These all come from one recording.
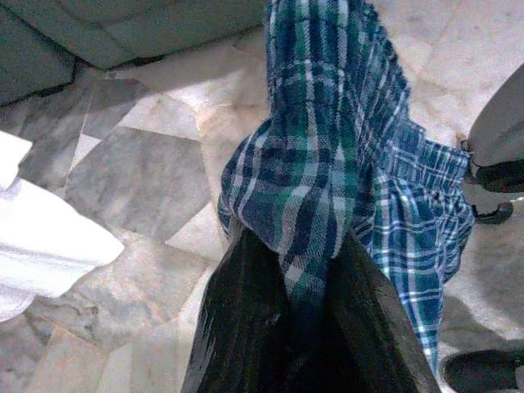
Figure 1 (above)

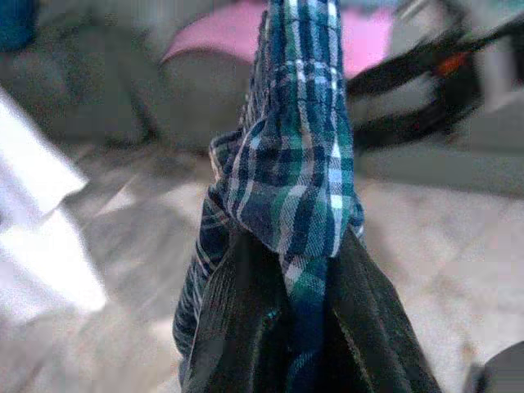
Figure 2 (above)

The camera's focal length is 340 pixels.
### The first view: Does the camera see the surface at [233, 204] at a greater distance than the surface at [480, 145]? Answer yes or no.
No.

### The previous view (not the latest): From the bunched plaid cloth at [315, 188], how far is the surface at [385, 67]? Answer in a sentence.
The actual distance between the bunched plaid cloth at [315, 188] and the surface at [385, 67] is close to 6 cm.

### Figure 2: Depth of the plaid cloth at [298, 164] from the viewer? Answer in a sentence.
From where the picture was taken, the plaid cloth at [298, 164] is about 7 cm away.

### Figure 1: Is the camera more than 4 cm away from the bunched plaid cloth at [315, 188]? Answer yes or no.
Yes.

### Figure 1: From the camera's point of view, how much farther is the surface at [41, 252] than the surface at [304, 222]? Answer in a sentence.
With the surface at [304, 222] set to zero depth, the surface at [41, 252] sits at 72 cm.

